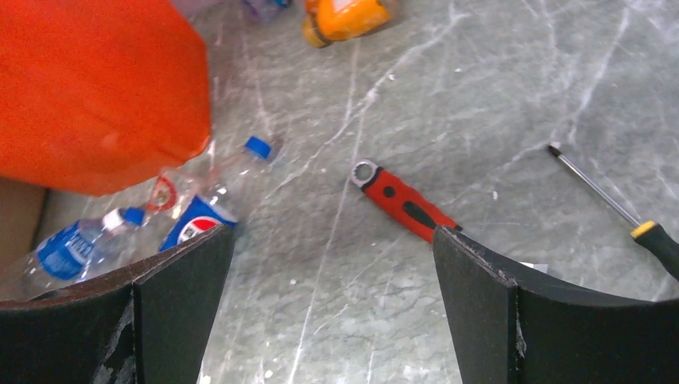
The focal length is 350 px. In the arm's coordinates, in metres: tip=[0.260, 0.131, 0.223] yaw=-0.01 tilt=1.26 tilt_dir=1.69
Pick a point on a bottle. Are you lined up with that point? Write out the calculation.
Bottle: at (222, 203)
Where the gripper would land if lowered vertically: (421, 284)
Error right in the picture ≈ -0.210 m
Error up in the picture ≈ 0.092 m
Picture right, in the arm's axes = (cos(yaw), sin(yaw)) = (cos(-0.01), sin(-0.01)) = (1.000, -0.010)
Picture up, in the arm's axes = (-sin(yaw), cos(yaw)) = (0.010, 1.000)
Move = error right × picture right + error up × picture up = -0.210 × (1.000, -0.010) + 0.092 × (0.010, 1.000) = (-0.209, 0.094) m
Target = tip + move = (0.260, 0.131) + (-0.209, 0.094) = (0.051, 0.225) m
Length of the move = √((-0.209)² + 0.094²) = 0.229 m
Lined up (within 0.02 m)? 0.229 ≥ 0.02, so no
